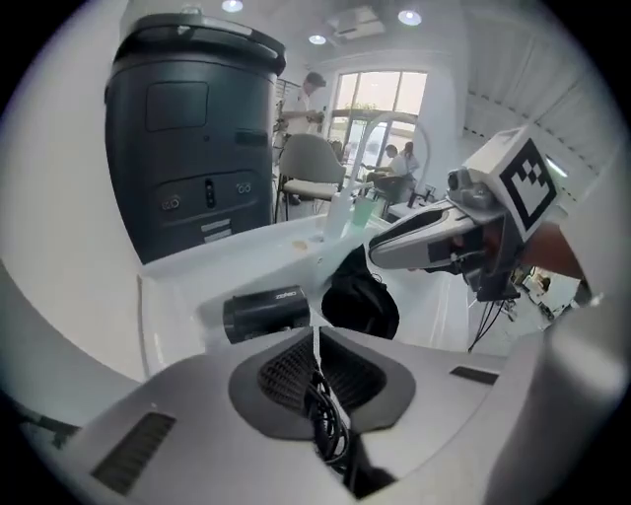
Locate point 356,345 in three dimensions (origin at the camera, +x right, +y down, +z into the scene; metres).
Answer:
(0.025, 0.055, 0.077)

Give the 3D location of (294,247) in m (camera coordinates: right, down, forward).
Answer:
(-0.045, -0.013, 0.340)

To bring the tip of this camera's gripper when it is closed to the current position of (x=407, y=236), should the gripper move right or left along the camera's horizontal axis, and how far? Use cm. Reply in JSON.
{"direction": "right", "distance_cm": 8.0}

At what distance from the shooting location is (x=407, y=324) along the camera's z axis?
32.1 centimetres

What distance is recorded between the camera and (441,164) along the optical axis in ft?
9.345

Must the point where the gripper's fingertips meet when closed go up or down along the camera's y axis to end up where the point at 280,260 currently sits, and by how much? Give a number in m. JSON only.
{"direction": "up", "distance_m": 0.037}

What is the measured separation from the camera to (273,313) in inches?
7.09

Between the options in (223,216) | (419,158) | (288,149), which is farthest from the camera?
(419,158)

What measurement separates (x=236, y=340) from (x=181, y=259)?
178mm

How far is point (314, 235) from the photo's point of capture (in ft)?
1.285

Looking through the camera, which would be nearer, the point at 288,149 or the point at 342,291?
the point at 342,291

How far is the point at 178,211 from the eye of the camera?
0.323 metres

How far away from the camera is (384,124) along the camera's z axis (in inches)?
140.62

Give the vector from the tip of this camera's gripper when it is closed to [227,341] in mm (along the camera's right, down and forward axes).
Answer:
(-142, 85, 82)

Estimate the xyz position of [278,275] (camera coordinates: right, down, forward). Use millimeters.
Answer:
(-69, 45, 285)

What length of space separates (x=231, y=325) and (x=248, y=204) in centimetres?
45.0

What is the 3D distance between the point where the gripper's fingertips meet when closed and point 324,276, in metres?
0.306

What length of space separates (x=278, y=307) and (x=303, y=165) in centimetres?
87.5

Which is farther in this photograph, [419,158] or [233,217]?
[419,158]

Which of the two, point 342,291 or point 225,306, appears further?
point 342,291

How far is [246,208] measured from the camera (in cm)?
50.0

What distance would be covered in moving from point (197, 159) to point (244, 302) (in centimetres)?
39.9

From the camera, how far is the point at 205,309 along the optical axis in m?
0.188

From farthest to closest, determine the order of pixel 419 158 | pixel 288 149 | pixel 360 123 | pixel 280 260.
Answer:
pixel 360 123 → pixel 419 158 → pixel 288 149 → pixel 280 260

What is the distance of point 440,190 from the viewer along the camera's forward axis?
3139 mm

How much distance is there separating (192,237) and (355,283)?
491mm

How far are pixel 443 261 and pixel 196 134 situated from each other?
0.537m
